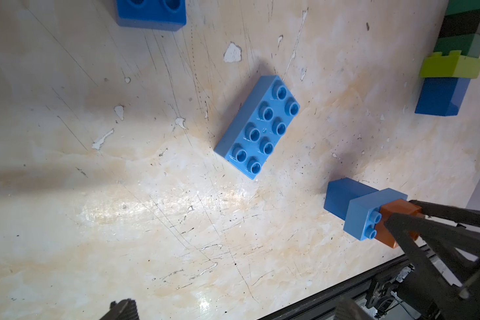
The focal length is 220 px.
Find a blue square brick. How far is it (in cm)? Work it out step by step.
Location: (151, 14)
Edges: (116, 15), (186, 15)
Span in the image = 186 - 116 = 70 px
Physical span ≈ 3.2 cm
Depth = focal length · physical span / span in the image = 220 · 3.2 / 70 = 10.1 cm
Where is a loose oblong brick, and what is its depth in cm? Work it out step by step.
Location: (259, 127)
Edges: (239, 111), (280, 138)
Span in the image = √((280 - 239)² + (138 - 111)²) = 49 px
Physical span ≈ 3.5 cm
Depth = focal length · physical span / span in the image = 220 · 3.5 / 49 = 15.7 cm
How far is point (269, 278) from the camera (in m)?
0.252
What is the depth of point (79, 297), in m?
0.154
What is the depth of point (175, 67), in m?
0.133
